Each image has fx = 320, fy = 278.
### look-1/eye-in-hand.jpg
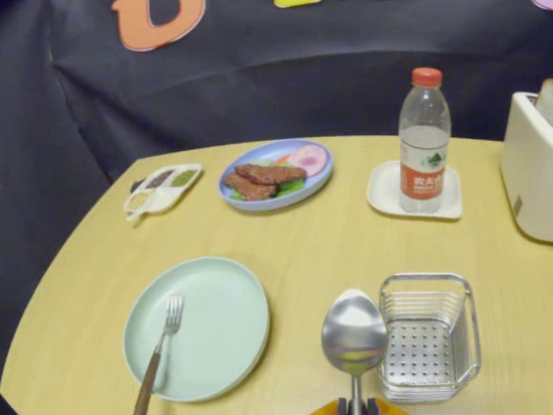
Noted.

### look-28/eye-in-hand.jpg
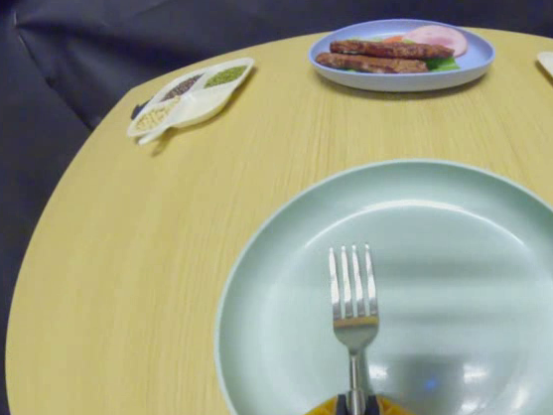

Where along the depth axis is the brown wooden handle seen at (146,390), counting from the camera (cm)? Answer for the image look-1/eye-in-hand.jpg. 26.6 centimeters
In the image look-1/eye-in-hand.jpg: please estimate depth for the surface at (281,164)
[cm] 58.4 centimeters
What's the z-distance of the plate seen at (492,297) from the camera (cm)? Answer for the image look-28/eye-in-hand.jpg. 13.2 centimeters
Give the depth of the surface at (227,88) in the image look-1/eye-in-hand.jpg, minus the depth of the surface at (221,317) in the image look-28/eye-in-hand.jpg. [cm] 60.6 centimeters
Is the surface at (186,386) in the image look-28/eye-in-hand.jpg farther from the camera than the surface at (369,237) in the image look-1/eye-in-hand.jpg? no
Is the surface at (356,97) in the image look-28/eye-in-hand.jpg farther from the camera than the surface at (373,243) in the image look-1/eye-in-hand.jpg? no
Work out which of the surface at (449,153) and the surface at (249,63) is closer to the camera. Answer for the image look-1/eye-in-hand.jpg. the surface at (449,153)
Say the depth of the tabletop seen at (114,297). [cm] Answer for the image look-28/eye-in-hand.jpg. 23.3 centimeters
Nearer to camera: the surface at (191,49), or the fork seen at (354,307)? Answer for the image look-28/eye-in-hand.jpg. the fork seen at (354,307)
